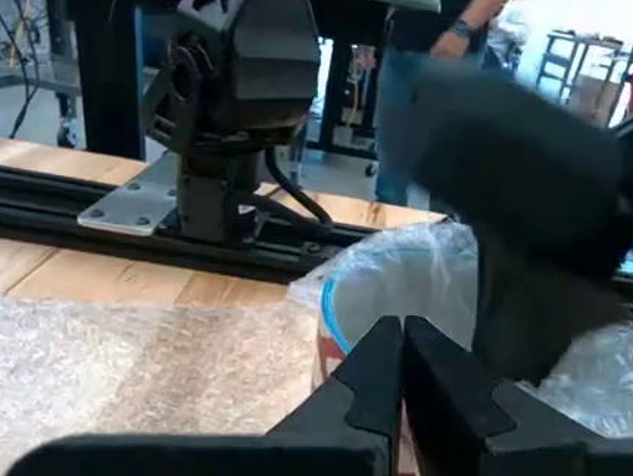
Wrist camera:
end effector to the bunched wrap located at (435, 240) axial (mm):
55
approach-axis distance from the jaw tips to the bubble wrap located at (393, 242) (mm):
54
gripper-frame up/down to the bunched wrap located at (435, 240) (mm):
6 up
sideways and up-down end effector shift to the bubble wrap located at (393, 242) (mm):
0 left / 6 up
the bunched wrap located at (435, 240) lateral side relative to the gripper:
right
